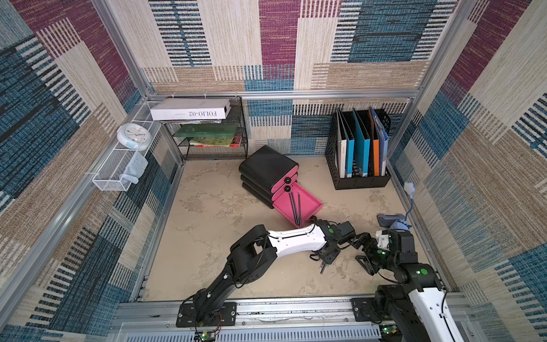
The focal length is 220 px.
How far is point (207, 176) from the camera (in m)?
1.159
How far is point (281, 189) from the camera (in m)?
0.949
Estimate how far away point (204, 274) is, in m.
0.839
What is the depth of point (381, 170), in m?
1.001
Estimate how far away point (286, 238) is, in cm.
55.1
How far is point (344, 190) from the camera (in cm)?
109.1
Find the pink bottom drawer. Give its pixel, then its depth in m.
(310, 204), 1.019 m
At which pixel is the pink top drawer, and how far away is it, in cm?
(287, 176), 92.4 cm
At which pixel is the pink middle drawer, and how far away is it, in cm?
(280, 191), 94.9 cm
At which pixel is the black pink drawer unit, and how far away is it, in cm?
(273, 183), 88.4 cm
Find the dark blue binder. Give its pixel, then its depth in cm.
(382, 134), 90.0 cm
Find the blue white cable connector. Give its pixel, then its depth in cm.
(409, 187), 79.9 cm
